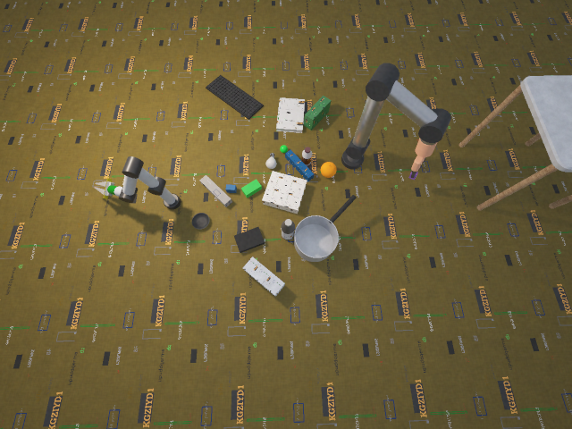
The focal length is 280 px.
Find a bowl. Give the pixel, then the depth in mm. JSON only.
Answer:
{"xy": [200, 221], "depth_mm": 1388}

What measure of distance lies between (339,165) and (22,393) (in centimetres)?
174.1

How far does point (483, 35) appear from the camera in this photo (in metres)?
1.860

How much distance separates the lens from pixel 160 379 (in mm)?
1152

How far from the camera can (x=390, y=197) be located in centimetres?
144.4

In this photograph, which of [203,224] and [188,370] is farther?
[203,224]

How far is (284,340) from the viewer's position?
1207 millimetres

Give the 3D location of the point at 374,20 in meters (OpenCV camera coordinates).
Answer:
(0.615, -1.344, 1.903)

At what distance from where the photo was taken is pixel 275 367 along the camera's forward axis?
3.839ft

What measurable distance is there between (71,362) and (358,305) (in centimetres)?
126.9

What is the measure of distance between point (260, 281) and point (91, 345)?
2.554 ft

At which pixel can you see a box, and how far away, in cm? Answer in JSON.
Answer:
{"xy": [248, 239], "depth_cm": 133.3}

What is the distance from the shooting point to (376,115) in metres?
1.142

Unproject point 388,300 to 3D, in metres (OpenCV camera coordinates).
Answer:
(0.471, 0.397, 1.267)

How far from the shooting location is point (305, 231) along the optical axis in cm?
137.4

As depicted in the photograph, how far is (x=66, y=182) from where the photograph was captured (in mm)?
1460

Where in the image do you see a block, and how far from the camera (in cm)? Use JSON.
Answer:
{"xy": [251, 188], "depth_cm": 141.8}

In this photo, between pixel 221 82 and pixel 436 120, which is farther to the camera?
pixel 221 82

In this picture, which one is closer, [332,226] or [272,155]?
[332,226]

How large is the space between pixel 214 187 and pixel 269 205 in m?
0.299
